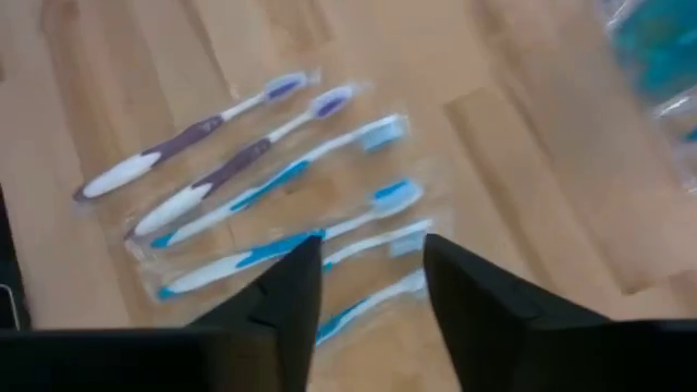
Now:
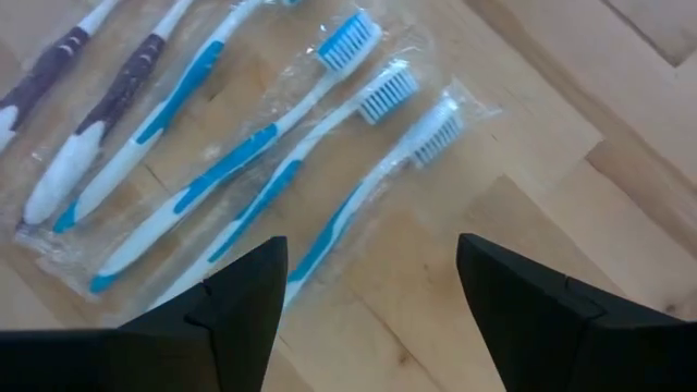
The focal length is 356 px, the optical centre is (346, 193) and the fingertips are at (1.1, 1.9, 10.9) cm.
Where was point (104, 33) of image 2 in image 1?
[234, 123]
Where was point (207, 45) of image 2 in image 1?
[301, 160]
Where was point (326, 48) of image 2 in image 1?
[380, 194]
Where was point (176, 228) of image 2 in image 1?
[233, 277]
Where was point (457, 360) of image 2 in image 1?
out of view
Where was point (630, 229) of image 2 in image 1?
out of view
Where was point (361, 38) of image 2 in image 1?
[404, 197]
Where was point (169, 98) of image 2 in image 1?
[261, 187]
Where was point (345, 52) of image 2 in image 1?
[391, 202]
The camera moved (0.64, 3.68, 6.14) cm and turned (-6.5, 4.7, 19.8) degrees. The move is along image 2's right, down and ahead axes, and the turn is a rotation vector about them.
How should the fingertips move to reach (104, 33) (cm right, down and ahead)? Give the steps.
Same point in image 1: (234, 123)
Lens distortion: small
With the camera's turn undone = (234, 123) rotated by (6.5, -4.7, -19.8) degrees = (173, 128)
Shift in y = 128 - 33 = 95 px
Pixels from centre = 128 - 193 = -65 px
Depth = (focal length × move down - pixels from centre × move ahead) / shift = (356 × 3.68 - (-65) × 6.14) / 95 = (1310.08 - (-399.1)) / 95 = 1709.18 / 95 = 18.0 cm
Right of the camera ≈ -12.5 cm
Down from the camera ≈ -8.2 cm
Offset = (right, down, depth) - fingertips = (-12.5, -8.2, 18.0) - (1.1, 1.9, 10.9) = (-13.6, -10.1, 7.1) cm
Is that point where the fingertips would close? no
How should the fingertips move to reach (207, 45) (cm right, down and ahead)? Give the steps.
Same point in image 1: (301, 160)
Lens distortion: small
With the camera's turn undone = (301, 160) rotated by (6.5, -4.7, -19.8) degrees = (255, 142)
Shift in y = 142 - 45 = 97 px
Pixels from centre = 142 - 193 = -51 px
Depth = (focal length × move down - pixels from centre × move ahead) / shift = (356 × 3.68 - (-51) × 6.14) / 97 = (1310.08 - (-313.14)) / 97 = 1623.22 / 97 = 16.7 cm
Right of the camera = (x - centre x) × depth / focal length = (207 - 346) × 16.7 / 356 = -6.5 cm
Down from the camera = (y - centre y) × depth / focal length = (45 - 193) × 16.7 / 356 = -6.9 cm
Offset = (right, down, depth) - fingertips = (-6.5, -6.9, 16.7) - (1.1, 1.9, 10.9) = (-7.6, -8.8, 5.8) cm
Is that point where the fingertips would close? no
